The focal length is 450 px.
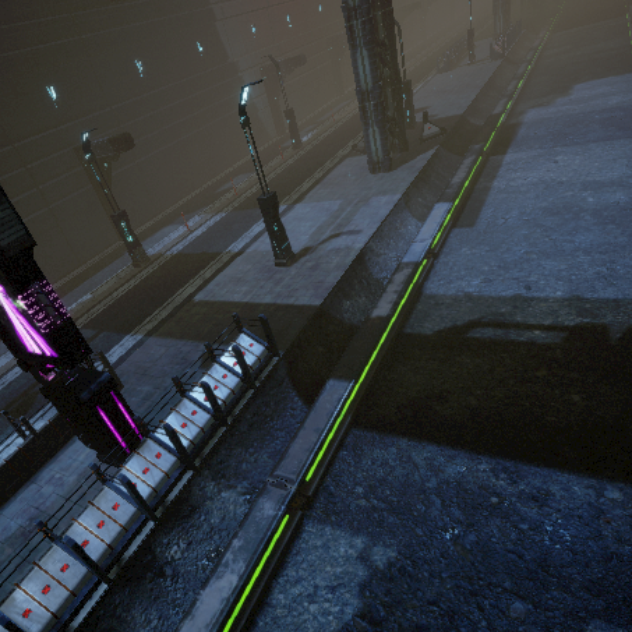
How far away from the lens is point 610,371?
10.0 m

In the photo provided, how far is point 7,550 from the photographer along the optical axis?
7921 mm

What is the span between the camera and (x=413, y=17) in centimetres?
6309

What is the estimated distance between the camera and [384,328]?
1192cm

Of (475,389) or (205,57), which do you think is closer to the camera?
(475,389)

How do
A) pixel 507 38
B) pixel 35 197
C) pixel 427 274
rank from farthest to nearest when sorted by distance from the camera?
pixel 507 38 > pixel 35 197 > pixel 427 274

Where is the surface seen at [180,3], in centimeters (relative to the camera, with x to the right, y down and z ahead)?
(-811, -1839, 2655)

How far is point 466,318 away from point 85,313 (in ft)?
44.6

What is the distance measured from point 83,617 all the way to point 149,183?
23.3m

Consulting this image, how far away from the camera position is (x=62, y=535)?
7077 mm

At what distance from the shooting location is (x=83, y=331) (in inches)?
599

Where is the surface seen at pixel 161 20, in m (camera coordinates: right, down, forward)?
(-8.94, -16.81, 25.48)

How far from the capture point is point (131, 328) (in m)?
14.5

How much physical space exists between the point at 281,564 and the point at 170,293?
429 inches

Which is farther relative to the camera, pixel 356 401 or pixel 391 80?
pixel 391 80

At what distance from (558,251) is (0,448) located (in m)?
16.7

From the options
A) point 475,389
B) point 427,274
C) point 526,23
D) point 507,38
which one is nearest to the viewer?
point 475,389

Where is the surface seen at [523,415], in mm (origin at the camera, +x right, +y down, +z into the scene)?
(4195, 2057, 9550)

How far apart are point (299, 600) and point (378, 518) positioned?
2.00 metres

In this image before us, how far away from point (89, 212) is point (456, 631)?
2283 centimetres

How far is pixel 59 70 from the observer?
20326mm

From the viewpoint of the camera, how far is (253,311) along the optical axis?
13.5 meters

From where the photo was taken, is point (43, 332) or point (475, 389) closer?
point (43, 332)
